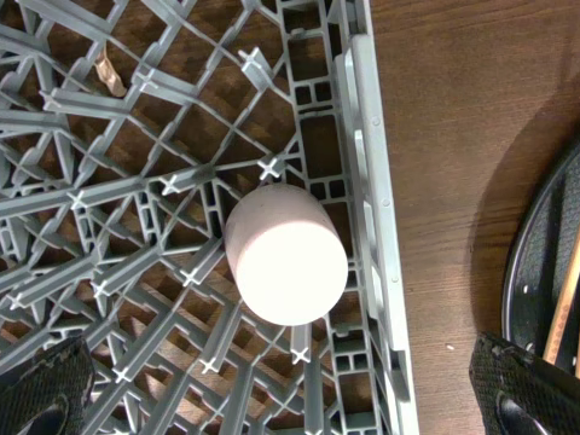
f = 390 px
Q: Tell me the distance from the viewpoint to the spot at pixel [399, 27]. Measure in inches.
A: 10.7
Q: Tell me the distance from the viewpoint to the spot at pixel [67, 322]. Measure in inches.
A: 12.2
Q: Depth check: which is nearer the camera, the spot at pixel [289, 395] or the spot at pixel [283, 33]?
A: spot at pixel [283, 33]
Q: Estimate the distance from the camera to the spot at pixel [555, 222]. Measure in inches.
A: 11.2
